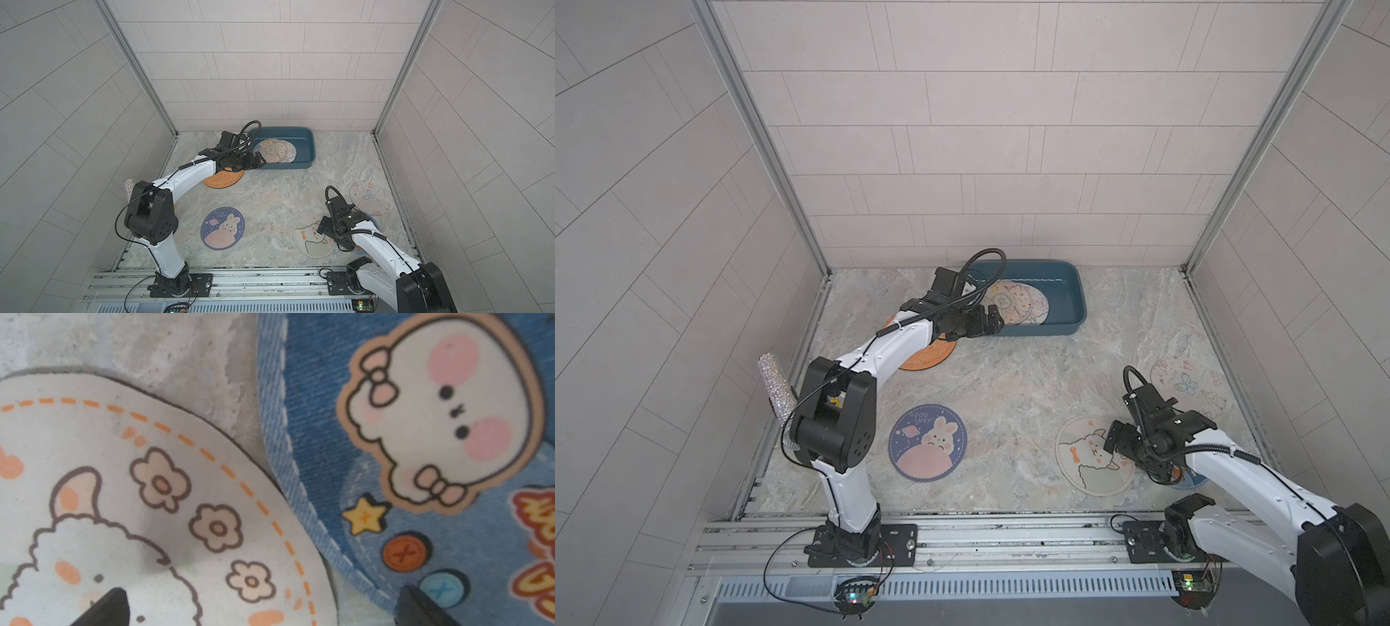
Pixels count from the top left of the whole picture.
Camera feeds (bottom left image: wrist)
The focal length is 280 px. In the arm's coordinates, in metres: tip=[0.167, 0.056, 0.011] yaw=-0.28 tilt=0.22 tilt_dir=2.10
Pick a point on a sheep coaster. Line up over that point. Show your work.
Sheep coaster: pixel (88, 498)
Going straight down, the gripper lands at: (267, 588)
Error right in the picture ≈ -0.063 m
Error up in the picture ≈ 0.027 m
Picture right, in the arm's axes = (cos(yaw), sin(yaw)) = (cos(-0.28), sin(-0.28)) = (0.961, -0.276)
Picture up, in the arm's axes = (-sin(yaw), cos(yaw)) = (0.276, 0.961)
Move = error right * picture right + error up * picture up = -0.063 * (0.961, -0.276) + 0.027 * (0.276, 0.961) = (-0.053, 0.043) m
Target = tip + move = (0.167, 0.056) + (-0.053, 0.043) = (0.114, 0.099) m
Distance to move = sqrt((-0.053)^2 + 0.043^2) = 0.068 m
Lined up to begin with (within 0.02 m)? 0.068 >= 0.02, so no
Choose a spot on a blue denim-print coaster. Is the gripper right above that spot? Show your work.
Blue denim-print coaster: pixel (482, 388)
Going straight down, the gripper lands at: (267, 588)
Error right in the picture ≈ 0.053 m
Error up in the picture ≈ 0.066 m
Picture right, in the arm's axes = (cos(yaw), sin(yaw)) = (cos(-0.28), sin(-0.28)) = (0.961, -0.276)
Picture up, in the arm's axes = (-sin(yaw), cos(yaw)) = (0.276, 0.961)
Move = error right * picture right + error up * picture up = 0.053 * (0.961, -0.276) + 0.066 * (0.276, 0.961) = (0.069, 0.049) m
Target = tip + move = (0.167, 0.056) + (0.069, 0.049) = (0.236, 0.105) m
Distance to move = sqrt(0.069^2 + 0.049^2) = 0.085 m
Lined up (within 0.02 m)? 0.085 >= 0.02, so no
